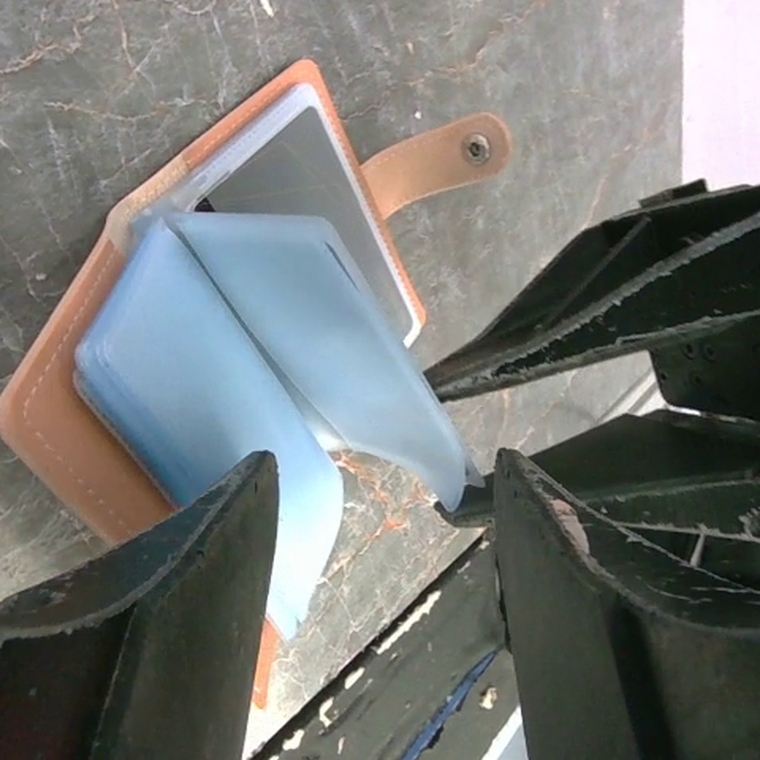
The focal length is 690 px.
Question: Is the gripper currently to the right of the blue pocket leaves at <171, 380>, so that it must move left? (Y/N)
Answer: Y

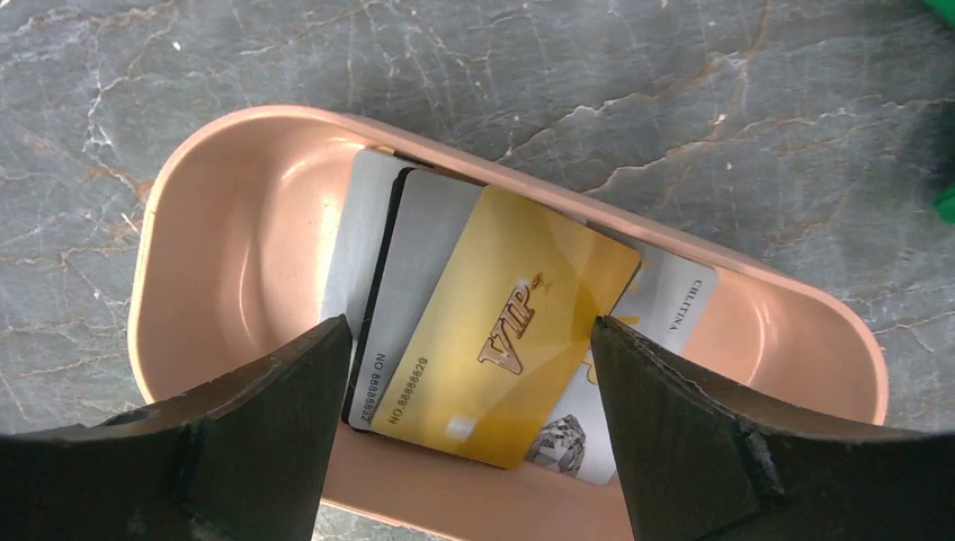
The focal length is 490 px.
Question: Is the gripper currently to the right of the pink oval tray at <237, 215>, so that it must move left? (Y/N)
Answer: Y

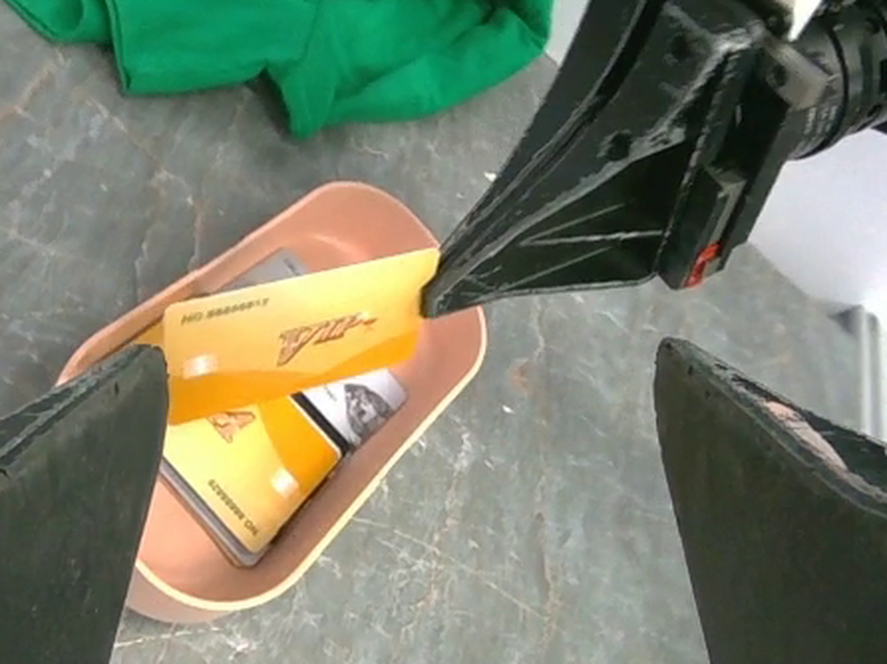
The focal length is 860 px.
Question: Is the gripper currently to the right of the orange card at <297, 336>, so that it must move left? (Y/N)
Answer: Y

